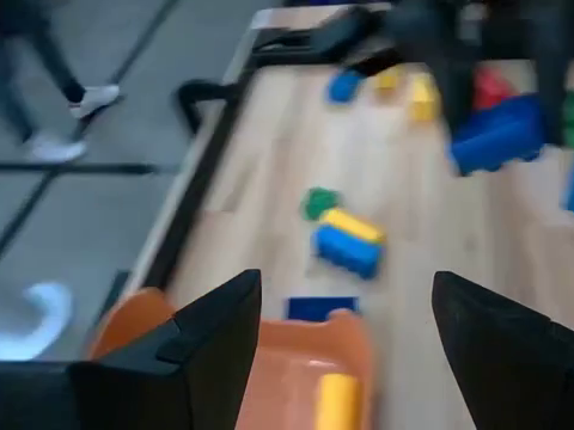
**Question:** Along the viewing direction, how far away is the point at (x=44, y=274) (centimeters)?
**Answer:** That's 157 centimeters.

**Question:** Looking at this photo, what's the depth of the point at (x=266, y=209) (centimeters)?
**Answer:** 45 centimeters, roughly.

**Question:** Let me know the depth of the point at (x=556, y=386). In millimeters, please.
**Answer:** 57 millimeters or so.

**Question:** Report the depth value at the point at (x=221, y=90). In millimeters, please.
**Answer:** The point at (x=221, y=90) sits about 550 millimeters away.

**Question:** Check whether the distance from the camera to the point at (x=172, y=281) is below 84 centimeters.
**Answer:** Yes

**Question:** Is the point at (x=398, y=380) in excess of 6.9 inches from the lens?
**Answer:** Yes

